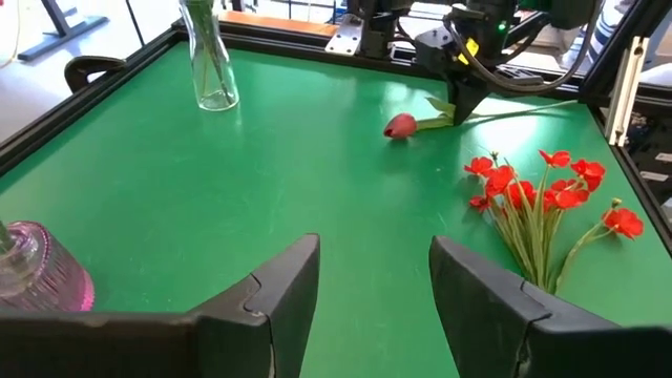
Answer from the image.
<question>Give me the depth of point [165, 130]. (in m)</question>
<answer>Around 0.441 metres.</answer>
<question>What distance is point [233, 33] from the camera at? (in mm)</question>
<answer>Close to 651 millimetres.</answer>
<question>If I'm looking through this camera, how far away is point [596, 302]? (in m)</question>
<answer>The camera is 0.306 metres from point [596, 302].</answer>
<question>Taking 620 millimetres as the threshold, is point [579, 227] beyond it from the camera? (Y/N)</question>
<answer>N</answer>
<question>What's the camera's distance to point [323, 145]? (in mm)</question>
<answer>It's 439 millimetres away.</answer>
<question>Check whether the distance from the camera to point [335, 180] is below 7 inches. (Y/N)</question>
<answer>N</answer>
